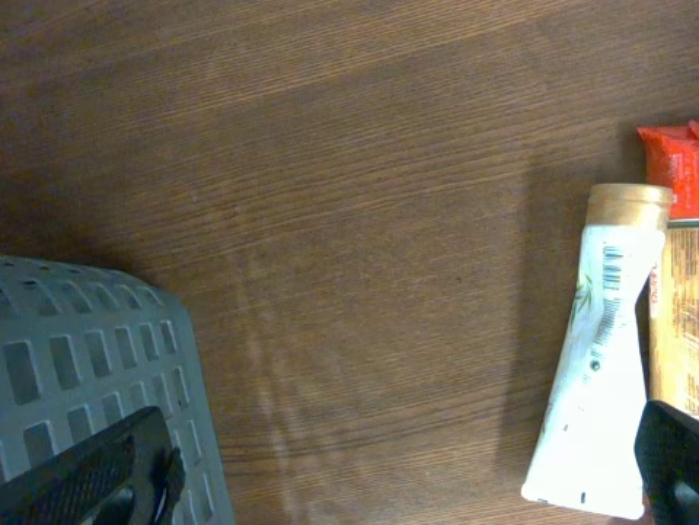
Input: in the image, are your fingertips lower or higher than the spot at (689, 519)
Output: higher
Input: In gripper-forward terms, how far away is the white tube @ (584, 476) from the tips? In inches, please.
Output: 5.7 in
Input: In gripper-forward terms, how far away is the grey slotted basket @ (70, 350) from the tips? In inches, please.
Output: 4.3 in
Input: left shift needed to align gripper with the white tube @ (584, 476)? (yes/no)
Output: no
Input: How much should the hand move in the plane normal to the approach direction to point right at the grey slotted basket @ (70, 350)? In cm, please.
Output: 15.8 cm left, then 6.2 cm down
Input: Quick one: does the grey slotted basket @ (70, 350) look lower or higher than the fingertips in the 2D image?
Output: higher
